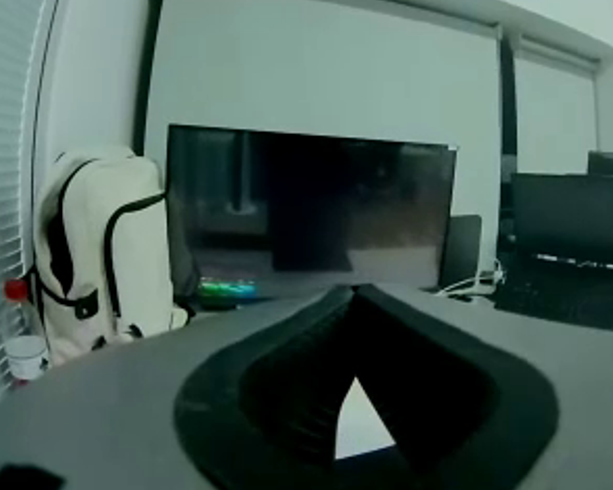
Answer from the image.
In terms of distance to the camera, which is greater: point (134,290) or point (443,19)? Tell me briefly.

Point (443,19), I'd say.

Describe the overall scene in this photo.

The view shows a grey surface indoors with a dark screen standing at the back and a pale bag with black trim on the left. A bottle with a red top is at the left edge, and another dark screen is on the right. Pale blinds or panels cover the background, and a dark, rounded shape with an opening fills the front.

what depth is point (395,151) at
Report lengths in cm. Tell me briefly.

Approximately 62.9 centimetres.

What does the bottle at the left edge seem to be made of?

It seems to be made of clear plastic.

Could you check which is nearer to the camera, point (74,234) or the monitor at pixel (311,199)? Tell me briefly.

That would be point (74,234).

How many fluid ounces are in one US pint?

16 fluid ounces

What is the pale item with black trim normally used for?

Carrying belongings

